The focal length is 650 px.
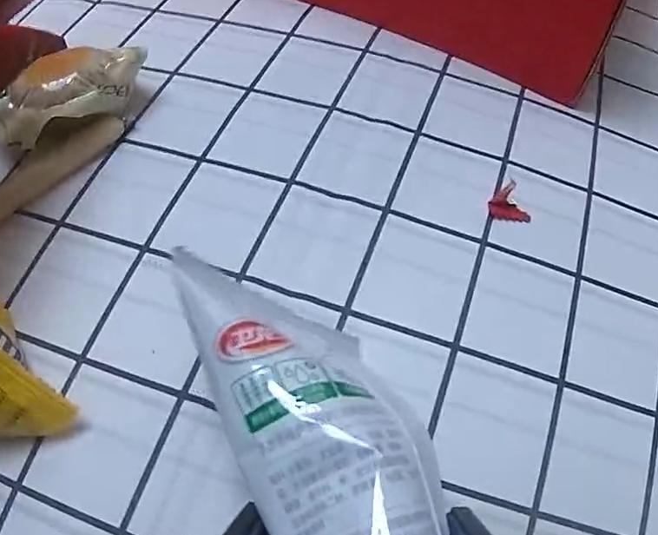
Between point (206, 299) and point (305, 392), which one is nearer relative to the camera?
point (305, 392)

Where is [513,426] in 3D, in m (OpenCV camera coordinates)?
(0.058, 0.049, 0.194)

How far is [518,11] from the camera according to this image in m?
0.262

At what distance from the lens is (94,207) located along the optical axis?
0.236 m

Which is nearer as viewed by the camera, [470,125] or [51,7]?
[470,125]

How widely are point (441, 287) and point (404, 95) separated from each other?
103 millimetres

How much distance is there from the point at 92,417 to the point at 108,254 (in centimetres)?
6.2

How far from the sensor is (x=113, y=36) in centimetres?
30.1

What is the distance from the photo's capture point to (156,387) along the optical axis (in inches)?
7.69

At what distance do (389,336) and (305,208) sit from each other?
0.060 m

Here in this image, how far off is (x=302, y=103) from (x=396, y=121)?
4.1cm

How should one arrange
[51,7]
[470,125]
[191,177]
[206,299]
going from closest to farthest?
[206,299] → [191,177] → [470,125] → [51,7]

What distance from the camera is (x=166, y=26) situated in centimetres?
30.6

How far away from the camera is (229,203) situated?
240mm

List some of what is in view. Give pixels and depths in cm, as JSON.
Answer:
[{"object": "tan stick", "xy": [46, 177], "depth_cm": 23.9}]

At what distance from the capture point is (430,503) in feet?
0.394

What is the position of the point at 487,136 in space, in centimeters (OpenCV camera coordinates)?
(6.7, -5.8, 27.0)

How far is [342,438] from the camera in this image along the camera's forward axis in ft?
0.400
